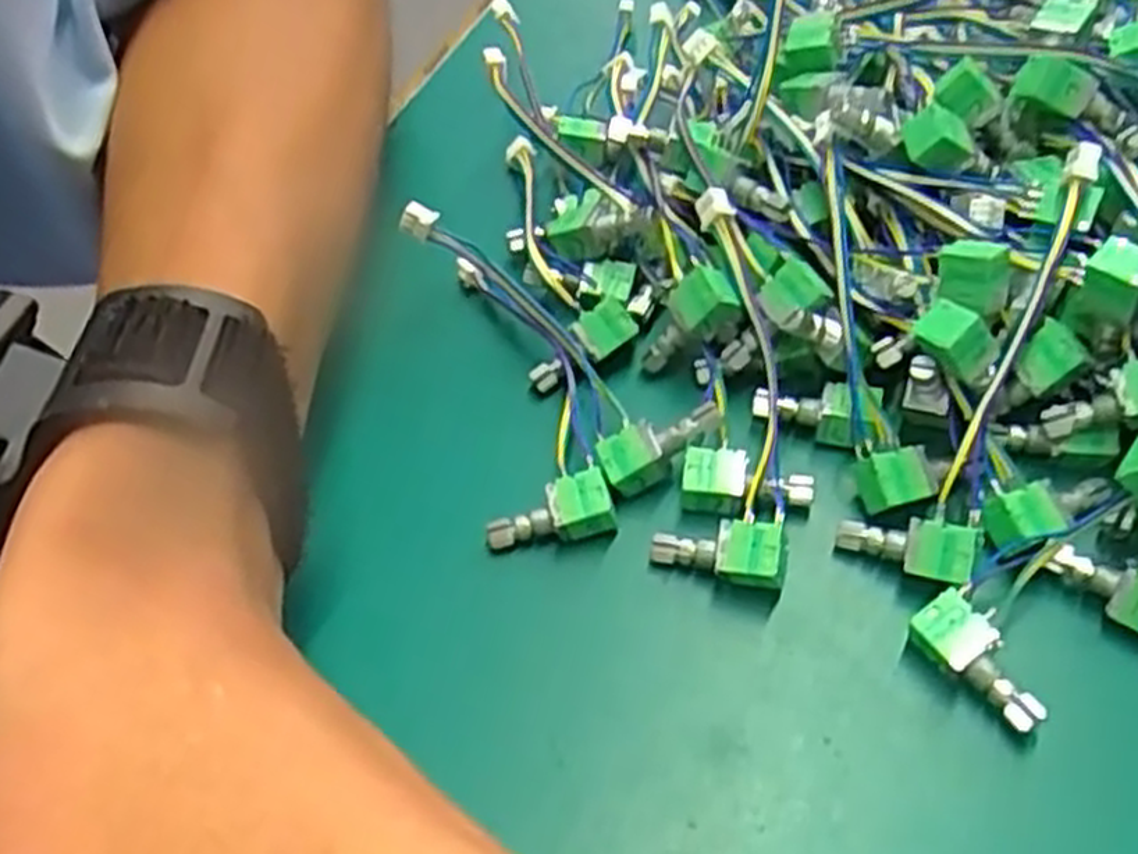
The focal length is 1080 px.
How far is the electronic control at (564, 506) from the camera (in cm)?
24.1
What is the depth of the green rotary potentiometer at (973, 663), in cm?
20.9
